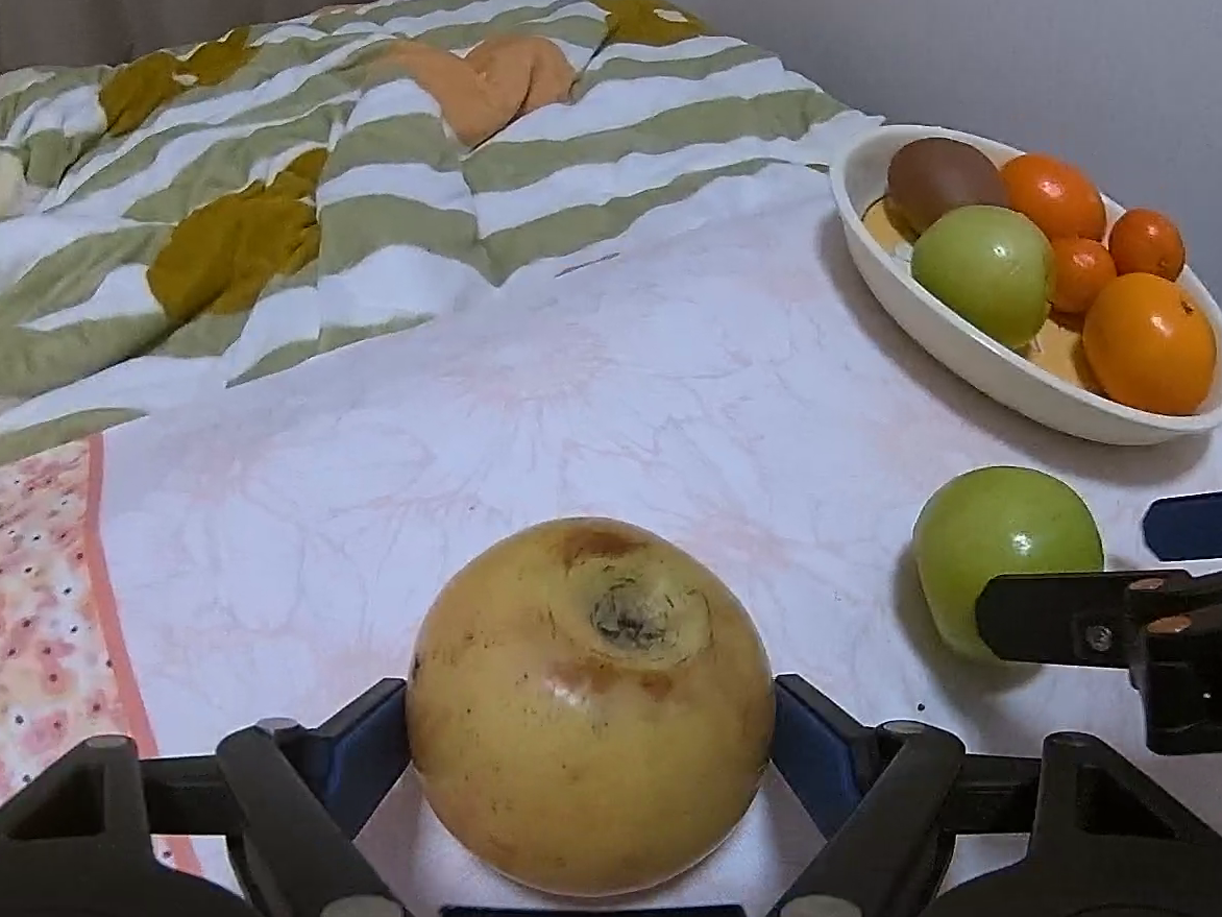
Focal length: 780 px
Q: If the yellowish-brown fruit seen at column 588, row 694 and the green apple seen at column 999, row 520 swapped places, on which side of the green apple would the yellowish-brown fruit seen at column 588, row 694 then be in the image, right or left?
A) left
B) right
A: B
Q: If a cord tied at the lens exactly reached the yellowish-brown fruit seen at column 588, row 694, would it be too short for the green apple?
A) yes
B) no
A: A
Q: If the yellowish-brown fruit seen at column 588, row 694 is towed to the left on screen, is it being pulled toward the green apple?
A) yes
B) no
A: B
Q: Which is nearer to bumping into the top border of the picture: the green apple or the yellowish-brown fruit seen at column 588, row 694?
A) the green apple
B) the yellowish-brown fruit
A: A
